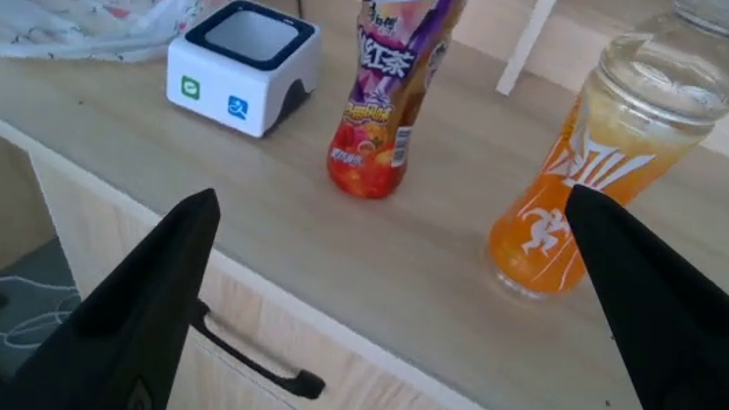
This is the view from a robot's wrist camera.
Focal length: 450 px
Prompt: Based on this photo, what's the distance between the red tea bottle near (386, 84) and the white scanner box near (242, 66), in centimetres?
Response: 13.7 centimetres.

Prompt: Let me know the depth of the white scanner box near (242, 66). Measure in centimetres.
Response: 36.8 centimetres.

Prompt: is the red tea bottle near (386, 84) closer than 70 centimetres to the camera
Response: Yep.

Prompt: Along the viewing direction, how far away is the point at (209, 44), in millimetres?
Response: 380 millimetres.

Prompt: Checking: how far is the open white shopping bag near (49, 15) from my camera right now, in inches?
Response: 18.6 inches.

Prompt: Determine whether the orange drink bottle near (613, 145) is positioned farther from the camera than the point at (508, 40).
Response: Nope.

